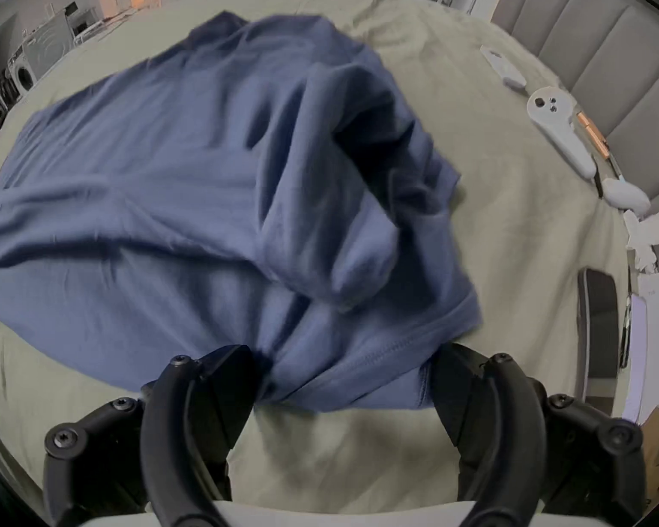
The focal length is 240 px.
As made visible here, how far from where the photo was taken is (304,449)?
0.304 feet

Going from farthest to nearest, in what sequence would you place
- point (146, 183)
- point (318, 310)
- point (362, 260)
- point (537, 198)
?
1. point (537, 198)
2. point (146, 183)
3. point (318, 310)
4. point (362, 260)

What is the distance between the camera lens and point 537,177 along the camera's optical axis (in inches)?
6.29

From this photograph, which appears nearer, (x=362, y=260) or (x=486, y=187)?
(x=362, y=260)

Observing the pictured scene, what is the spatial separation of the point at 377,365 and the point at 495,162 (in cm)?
18.2

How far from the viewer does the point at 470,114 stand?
0.579 ft

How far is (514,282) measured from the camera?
125 mm

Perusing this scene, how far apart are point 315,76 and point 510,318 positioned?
6.42 inches

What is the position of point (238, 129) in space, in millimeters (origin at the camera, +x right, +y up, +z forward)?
(-64, 90, 143)

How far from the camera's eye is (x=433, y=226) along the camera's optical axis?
112mm

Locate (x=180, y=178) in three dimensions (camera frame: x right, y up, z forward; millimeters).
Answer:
(-95, 51, 129)

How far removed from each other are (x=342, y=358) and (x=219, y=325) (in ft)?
0.204

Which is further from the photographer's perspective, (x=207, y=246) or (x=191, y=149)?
(x=191, y=149)

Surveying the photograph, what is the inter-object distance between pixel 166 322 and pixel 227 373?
5.4 centimetres

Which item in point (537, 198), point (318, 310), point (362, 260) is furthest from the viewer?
point (537, 198)

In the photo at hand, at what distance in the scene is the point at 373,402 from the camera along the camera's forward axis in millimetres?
102

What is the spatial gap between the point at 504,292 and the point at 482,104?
8.10 inches

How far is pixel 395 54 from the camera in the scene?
0.203 meters

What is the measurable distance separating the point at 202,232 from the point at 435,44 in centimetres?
39.0

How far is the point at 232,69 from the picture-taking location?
157 millimetres

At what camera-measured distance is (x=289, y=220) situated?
8.1 cm

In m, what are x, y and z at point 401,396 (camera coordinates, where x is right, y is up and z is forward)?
(0.032, -0.063, 0.101)

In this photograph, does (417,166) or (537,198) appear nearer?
(417,166)
